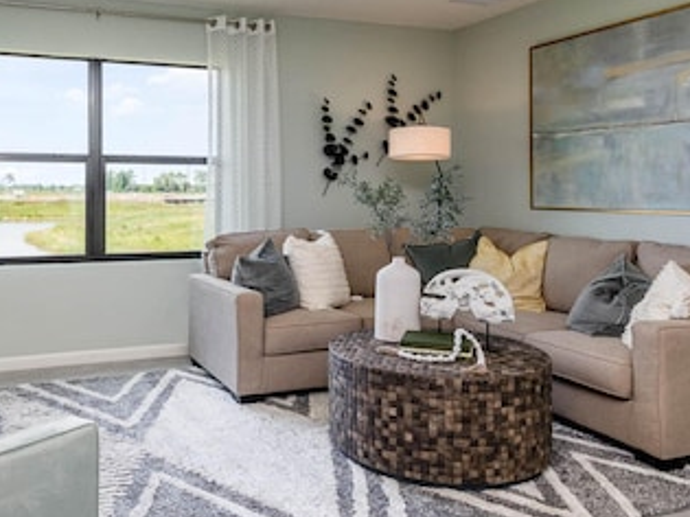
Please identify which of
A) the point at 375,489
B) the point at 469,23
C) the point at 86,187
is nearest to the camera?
the point at 375,489

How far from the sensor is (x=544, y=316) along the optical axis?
4167 mm

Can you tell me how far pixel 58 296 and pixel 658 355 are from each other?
3501mm

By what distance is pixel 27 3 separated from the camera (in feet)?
14.3

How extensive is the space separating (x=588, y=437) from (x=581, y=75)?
231 cm

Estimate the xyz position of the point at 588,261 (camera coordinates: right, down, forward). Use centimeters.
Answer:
(135, 1, 422)

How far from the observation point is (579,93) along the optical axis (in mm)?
4664

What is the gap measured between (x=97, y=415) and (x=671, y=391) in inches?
104

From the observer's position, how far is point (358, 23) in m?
5.44

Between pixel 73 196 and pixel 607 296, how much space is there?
3320 mm

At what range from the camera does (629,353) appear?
10.5 feet

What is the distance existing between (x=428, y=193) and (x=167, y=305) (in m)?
2.24

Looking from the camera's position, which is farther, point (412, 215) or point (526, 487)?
point (412, 215)

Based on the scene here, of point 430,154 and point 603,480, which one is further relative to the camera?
point 430,154

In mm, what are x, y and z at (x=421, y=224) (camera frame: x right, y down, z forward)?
(582, -270, 5703)

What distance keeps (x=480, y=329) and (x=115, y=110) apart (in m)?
2.79

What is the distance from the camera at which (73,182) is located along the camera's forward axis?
4.67 metres

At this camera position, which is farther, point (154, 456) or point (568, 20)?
point (568, 20)

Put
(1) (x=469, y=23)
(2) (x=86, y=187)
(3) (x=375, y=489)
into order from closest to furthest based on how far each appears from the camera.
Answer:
1. (3) (x=375, y=489)
2. (2) (x=86, y=187)
3. (1) (x=469, y=23)

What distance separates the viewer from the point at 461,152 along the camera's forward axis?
5796 mm

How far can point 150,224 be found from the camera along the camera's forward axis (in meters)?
4.92

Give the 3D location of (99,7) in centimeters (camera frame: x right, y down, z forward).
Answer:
(-162, -165, 455)

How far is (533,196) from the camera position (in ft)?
16.7
